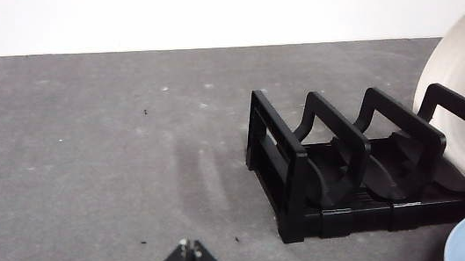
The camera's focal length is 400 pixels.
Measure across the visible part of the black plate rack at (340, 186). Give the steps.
Physical size ~ 17.8 cm
Opposite edges: (249, 167), (447, 160)
Size in the image = sqrt((447 - 249)**2 + (167 - 160)**2) = 198 px
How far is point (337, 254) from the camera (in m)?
0.29
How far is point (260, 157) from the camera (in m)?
0.37
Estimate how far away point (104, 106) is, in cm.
53.2
